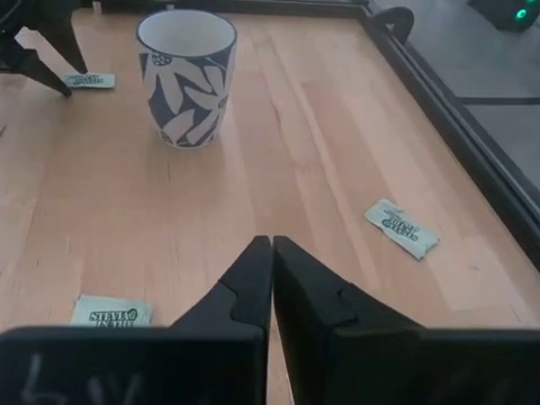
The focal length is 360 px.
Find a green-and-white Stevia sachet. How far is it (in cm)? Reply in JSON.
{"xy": [386, 215], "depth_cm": 34.1}
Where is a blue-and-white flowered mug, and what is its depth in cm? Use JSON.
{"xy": [186, 37], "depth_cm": 33.7}
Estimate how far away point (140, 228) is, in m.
0.30
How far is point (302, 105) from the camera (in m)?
0.44
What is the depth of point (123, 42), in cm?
49.4
